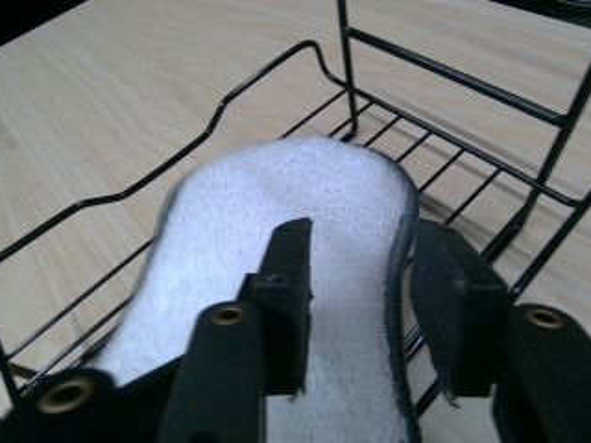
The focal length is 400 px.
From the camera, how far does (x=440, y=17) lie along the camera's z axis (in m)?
0.279

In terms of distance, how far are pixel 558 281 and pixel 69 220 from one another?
257 mm

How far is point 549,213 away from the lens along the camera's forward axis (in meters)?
0.178

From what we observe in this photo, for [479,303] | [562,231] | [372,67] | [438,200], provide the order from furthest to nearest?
1. [372,67]
2. [438,200]
3. [562,231]
4. [479,303]

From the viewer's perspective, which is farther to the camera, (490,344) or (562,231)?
(562,231)

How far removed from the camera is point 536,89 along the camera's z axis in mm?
223

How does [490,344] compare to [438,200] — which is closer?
[490,344]

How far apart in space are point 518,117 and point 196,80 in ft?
0.710

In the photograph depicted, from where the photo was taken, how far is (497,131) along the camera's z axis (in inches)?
8.34

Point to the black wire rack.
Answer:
[115, 198]

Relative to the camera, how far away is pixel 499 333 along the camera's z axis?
6.9 cm

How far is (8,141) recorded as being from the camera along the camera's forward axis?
0.301 m

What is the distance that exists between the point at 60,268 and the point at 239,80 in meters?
0.165

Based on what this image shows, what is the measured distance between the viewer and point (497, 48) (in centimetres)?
24.9

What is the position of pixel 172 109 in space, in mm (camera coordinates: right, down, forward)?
(-84, -77, 282)

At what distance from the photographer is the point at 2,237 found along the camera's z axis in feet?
0.807

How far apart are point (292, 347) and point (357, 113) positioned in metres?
0.171

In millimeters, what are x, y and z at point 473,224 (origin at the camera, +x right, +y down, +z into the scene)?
(84, 1, 183)
